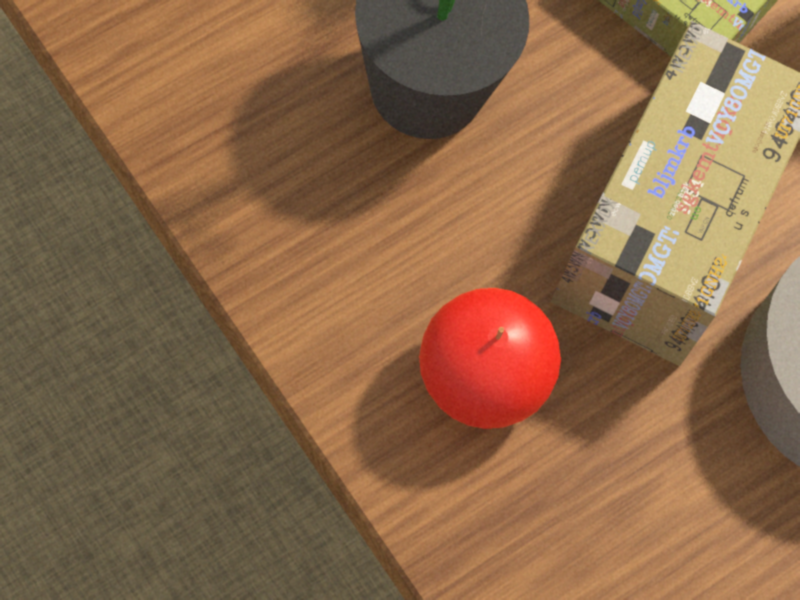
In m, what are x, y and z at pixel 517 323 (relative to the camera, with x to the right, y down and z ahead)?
(0.053, 0.011, 0.857)

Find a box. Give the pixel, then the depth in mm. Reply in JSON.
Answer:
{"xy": [685, 196], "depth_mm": 870}

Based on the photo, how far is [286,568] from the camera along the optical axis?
5.001 ft

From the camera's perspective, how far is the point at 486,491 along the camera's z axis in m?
0.889

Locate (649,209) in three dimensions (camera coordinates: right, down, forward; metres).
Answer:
(0.113, -0.041, 0.866)

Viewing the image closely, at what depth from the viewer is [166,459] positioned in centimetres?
154.7

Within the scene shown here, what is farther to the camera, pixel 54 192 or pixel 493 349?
pixel 54 192

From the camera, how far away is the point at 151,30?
3.140 ft

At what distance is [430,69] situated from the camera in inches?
34.65

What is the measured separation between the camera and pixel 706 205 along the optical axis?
0.869 metres

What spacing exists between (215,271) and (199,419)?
2.163 ft

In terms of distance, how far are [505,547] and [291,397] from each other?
0.400ft

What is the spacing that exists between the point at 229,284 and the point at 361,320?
0.215ft

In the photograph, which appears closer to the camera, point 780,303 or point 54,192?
point 780,303

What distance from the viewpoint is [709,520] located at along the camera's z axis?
0.893m

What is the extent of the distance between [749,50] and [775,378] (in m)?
0.156

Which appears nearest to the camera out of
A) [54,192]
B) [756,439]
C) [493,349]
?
[493,349]

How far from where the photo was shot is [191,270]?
0.918m
